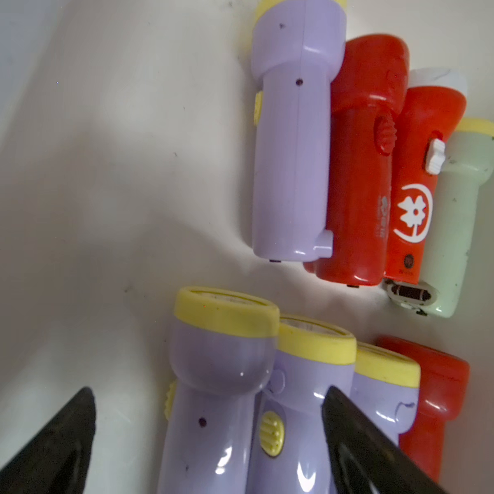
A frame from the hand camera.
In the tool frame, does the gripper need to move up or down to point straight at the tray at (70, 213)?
up
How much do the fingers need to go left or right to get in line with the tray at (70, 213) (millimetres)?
59 millimetres left
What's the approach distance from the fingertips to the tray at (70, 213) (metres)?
around 0.050 metres
